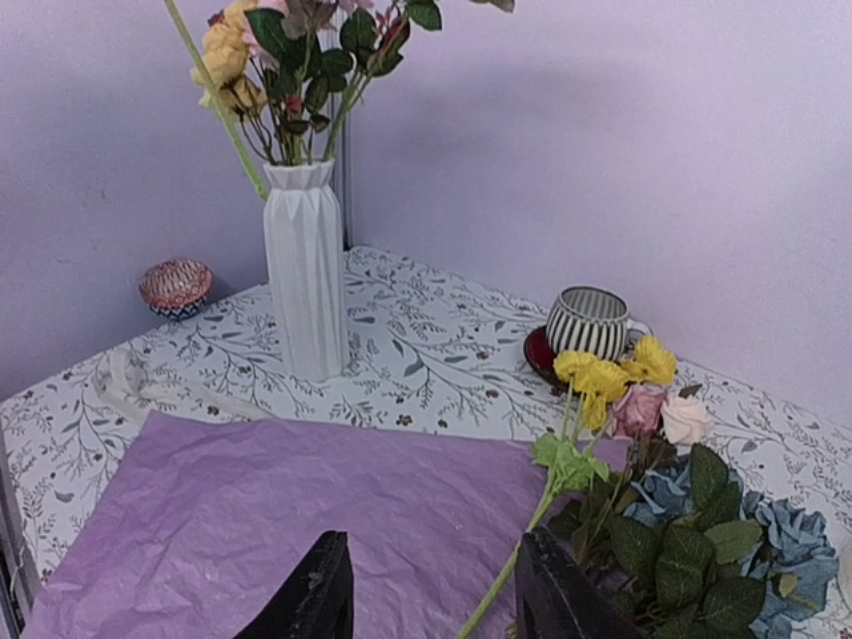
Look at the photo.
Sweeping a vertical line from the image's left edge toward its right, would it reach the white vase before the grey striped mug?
yes
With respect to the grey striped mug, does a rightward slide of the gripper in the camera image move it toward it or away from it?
toward it
